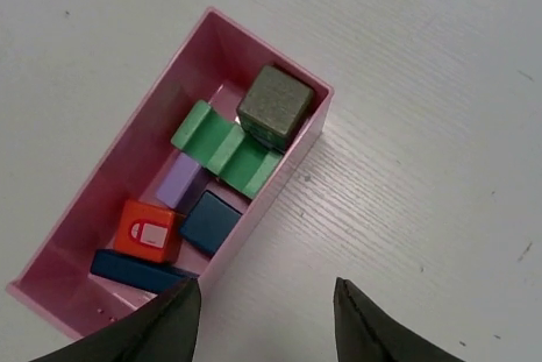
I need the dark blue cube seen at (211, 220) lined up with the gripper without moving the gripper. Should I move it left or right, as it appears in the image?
Right.
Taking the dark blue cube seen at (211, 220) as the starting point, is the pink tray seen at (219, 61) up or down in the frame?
Up.
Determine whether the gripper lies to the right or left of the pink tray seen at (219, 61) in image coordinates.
Right.
